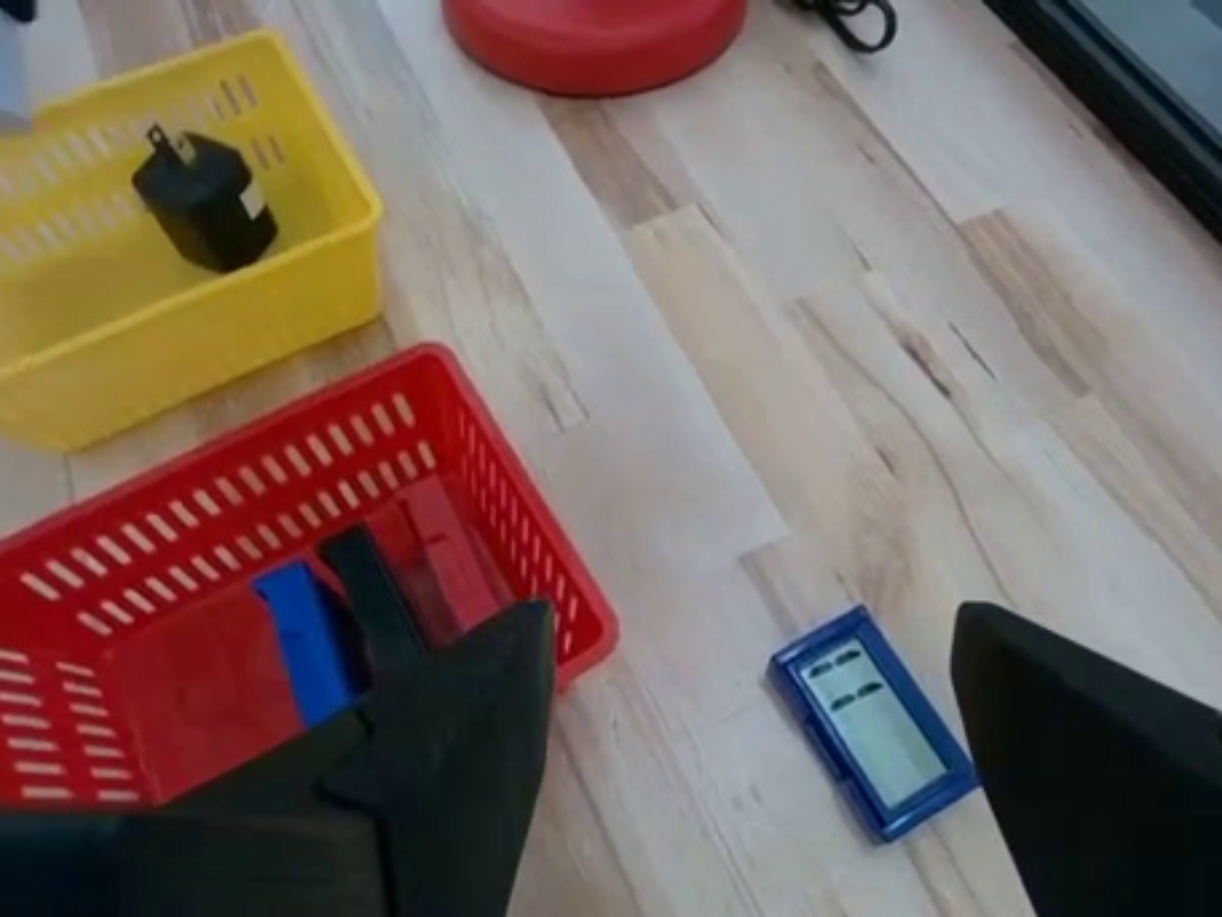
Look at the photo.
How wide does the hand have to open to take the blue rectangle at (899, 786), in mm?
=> 35 millimeters wide.
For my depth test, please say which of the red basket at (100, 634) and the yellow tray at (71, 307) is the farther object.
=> The yellow tray lies farther out.
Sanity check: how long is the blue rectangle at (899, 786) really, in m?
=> close to 0.062 meters
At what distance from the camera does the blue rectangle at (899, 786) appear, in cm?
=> Roughly 25.4 centimeters.
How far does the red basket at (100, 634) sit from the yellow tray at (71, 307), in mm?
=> It comes to 144 millimeters.
